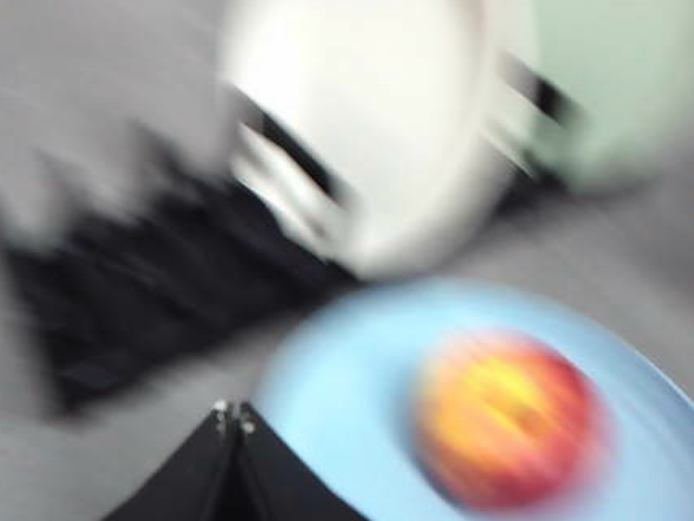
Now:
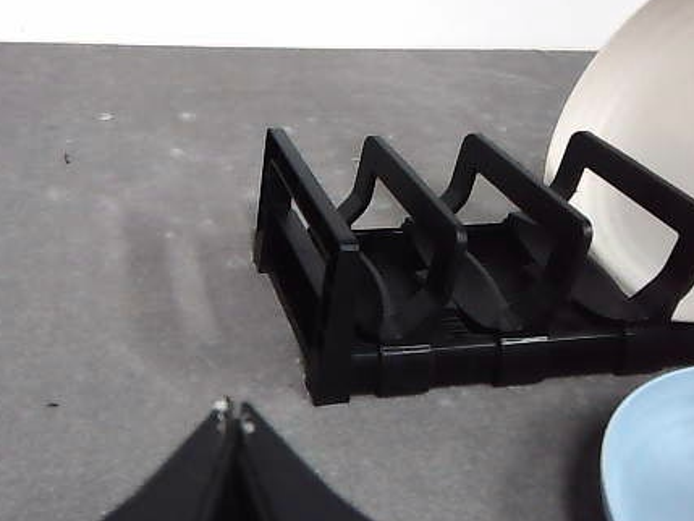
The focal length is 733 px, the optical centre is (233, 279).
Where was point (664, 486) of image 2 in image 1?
[321, 424]
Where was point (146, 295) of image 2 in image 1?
out of view
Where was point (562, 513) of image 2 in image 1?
hidden
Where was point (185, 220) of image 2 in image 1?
out of view
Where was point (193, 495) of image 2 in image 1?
on the gripper
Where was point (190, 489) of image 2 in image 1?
on the gripper
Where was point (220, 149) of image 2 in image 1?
out of view
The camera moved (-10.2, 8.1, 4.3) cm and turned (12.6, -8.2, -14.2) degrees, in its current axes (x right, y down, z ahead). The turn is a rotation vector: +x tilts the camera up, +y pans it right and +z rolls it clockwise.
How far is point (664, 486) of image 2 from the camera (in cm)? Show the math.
Match in image 1: (321, 424)
Lens distortion: small
Corrected for the turn = (321, 424) rotated by (-12.6, 8.2, 14.2) degrees = (376, 640)
Parallax in x = 376 − 664 = -288 px
Pixels from centre = 376 − 233 = 143 px
Depth = (focal length × move right − pixels from centre × move ahead) ÷ parallax = (733 × (-10.2) − 143 × 4.3) ÷ (-288) = (-7476.6 − 614.9) ÷ (-288) = -8091.5 ÷ (-288) = 28.1 cm
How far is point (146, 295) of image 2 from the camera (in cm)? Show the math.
Match in image 1: out of view, so can't triangulate
Estimated depth ≈ 36.9 cm
